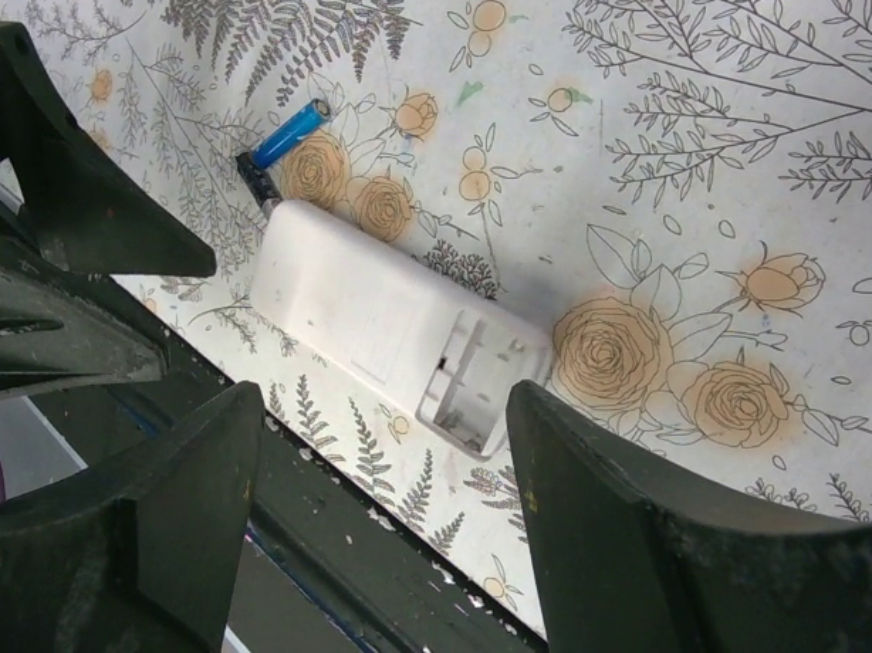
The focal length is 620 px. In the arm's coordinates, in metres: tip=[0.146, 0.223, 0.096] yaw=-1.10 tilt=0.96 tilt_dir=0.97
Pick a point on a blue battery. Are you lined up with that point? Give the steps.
Blue battery: at (313, 117)
Going straight down, the gripper lands at: (519, 355)
Offset right in the image ≈ -0.092 m
Offset up in the image ≈ 0.096 m
Image right, in the arm's axes = (cos(yaw), sin(yaw)) = (cos(-1.10), sin(-1.10)) = (0.454, -0.891)
Image up, in the arm's axes = (-sin(yaw), cos(yaw)) = (0.891, 0.454)
Move = offset right × image right + offset up × image up = -0.092 × (0.454, -0.891) + 0.096 × (0.891, 0.454) = (0.044, 0.126) m
New position = tip + move = (0.146, 0.223) + (0.044, 0.126) = (0.190, 0.349) m
Distance to move = √(0.044² + 0.126²) = 0.133 m
Lined up (within 0.02 m)? 0.133 ≥ 0.02, so no
